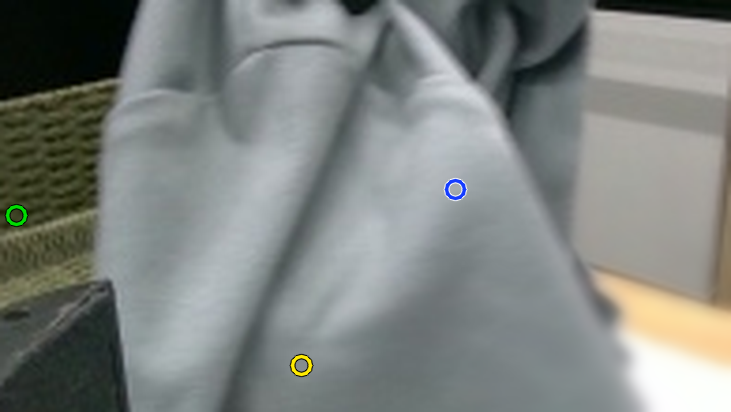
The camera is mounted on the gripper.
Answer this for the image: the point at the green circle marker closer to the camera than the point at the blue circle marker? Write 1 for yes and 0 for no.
0
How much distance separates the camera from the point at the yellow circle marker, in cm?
19.1 centimeters
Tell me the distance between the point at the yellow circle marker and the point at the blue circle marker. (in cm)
5.5 centimeters
